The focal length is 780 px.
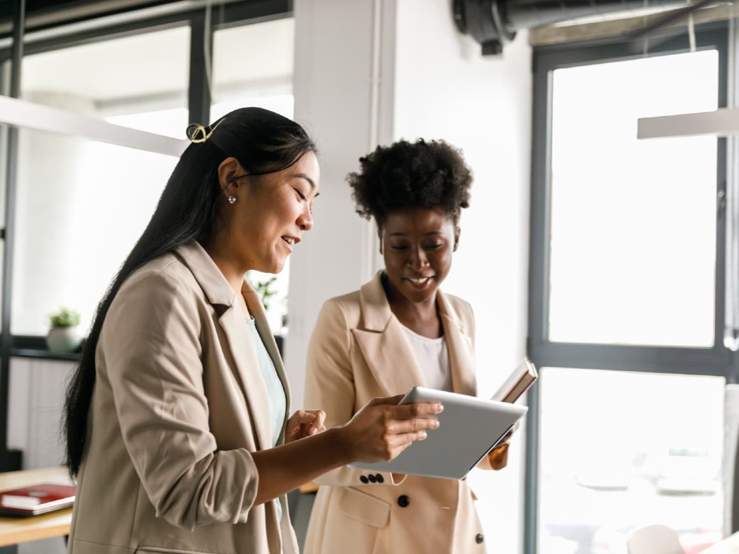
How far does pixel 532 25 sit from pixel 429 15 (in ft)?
1.77

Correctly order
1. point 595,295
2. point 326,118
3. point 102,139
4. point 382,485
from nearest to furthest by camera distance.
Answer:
point 382,485, point 102,139, point 326,118, point 595,295

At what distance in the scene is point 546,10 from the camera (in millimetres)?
3515

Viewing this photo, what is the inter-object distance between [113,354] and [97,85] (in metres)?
3.90

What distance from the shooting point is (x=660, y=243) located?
3990 millimetres

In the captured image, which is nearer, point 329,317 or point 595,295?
point 329,317

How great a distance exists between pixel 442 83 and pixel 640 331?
1642 mm

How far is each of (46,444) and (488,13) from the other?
3.16 m

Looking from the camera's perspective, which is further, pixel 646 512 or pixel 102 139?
pixel 646 512

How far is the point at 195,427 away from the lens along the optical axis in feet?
3.76

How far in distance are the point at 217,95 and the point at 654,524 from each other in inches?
124

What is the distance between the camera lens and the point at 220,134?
4.59 ft

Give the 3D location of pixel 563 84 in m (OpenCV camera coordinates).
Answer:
(1.06, -1.05, 4.28)

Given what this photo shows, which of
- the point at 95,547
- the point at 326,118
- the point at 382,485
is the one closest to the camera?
the point at 95,547

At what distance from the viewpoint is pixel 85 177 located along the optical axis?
15.4 feet

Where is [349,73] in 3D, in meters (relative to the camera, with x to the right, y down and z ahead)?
(-0.08, -0.86, 3.32)

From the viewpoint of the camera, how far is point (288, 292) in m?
3.53

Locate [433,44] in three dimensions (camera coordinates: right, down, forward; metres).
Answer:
(0.28, -1.02, 3.45)

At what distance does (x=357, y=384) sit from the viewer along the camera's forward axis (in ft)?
7.15

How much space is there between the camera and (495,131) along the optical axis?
3919 millimetres

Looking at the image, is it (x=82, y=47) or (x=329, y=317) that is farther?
(x=82, y=47)

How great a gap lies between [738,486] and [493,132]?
194 centimetres

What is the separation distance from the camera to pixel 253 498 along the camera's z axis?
1.18 metres
